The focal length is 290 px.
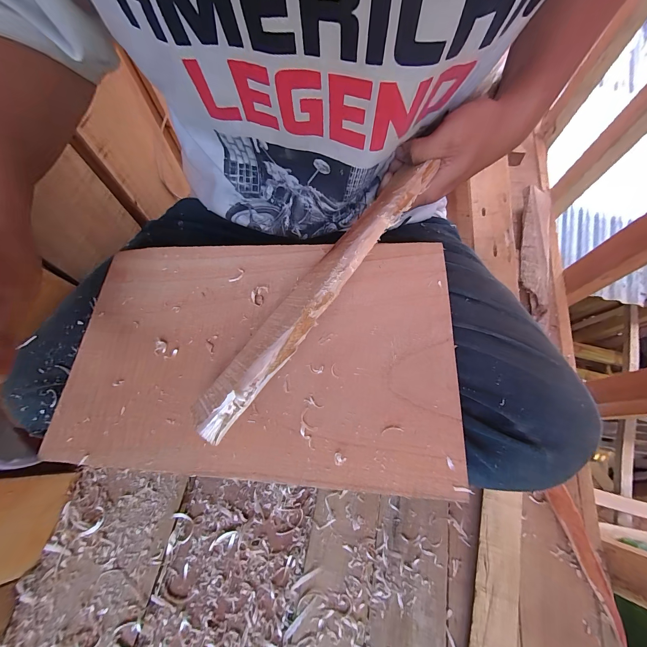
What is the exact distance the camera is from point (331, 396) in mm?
229

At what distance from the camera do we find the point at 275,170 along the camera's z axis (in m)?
0.287

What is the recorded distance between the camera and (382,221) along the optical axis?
23.9 cm

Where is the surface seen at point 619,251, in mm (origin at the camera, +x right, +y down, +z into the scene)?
(426, -103, 425)

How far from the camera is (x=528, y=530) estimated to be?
0.383 m

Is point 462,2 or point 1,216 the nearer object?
point 462,2

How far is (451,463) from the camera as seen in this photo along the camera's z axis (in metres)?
0.203

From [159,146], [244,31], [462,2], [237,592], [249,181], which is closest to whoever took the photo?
[462,2]

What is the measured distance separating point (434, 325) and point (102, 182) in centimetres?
46.0

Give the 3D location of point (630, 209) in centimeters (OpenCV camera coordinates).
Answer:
(172.4, -63.9, 165.3)

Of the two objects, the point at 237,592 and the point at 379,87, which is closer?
the point at 379,87

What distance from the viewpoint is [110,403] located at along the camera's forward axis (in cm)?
24.7

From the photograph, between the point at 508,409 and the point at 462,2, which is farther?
the point at 508,409

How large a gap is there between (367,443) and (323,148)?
0.783 ft

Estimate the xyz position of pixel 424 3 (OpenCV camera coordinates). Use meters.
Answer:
(0.055, -0.173, 0.159)

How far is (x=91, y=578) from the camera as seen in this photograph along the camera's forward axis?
37.3 cm

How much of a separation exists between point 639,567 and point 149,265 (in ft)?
2.054

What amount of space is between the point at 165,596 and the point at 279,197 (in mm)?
501

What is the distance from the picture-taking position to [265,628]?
35.4 cm

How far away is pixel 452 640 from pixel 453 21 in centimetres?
57.7

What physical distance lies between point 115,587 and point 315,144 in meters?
0.557

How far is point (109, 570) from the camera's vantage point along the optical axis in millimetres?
375

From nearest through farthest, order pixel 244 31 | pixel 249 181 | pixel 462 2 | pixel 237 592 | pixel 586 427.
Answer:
pixel 462 2 → pixel 244 31 → pixel 586 427 → pixel 249 181 → pixel 237 592
